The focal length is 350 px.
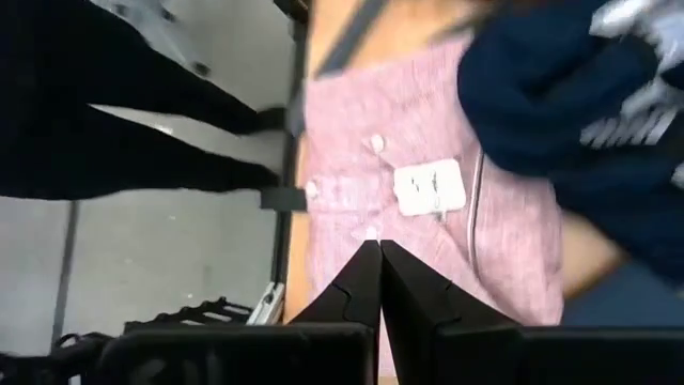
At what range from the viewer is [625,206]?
9.09 inches

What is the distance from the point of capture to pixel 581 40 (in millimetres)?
216

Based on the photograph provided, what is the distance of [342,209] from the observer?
1.151 feet

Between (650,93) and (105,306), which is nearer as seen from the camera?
(650,93)

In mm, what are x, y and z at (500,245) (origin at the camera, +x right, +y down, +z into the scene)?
(116, 37, 253)

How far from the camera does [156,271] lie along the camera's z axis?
1.360m

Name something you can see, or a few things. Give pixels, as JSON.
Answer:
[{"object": "pink collared shirt", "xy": [428, 215]}]

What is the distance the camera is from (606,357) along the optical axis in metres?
0.034

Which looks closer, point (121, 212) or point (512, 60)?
point (512, 60)

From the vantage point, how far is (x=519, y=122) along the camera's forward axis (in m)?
0.230

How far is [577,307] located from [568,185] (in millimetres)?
90

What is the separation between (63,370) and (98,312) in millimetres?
1341

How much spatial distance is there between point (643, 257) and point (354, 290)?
0.265 meters

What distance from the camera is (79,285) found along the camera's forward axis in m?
1.514

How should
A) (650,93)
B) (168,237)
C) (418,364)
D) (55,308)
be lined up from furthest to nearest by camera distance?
1. (55,308)
2. (168,237)
3. (650,93)
4. (418,364)

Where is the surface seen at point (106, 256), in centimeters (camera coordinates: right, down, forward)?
(-101.9, 26.2, 146.7)

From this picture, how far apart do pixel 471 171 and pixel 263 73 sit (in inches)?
49.45

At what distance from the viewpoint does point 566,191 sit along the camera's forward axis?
0.236 meters
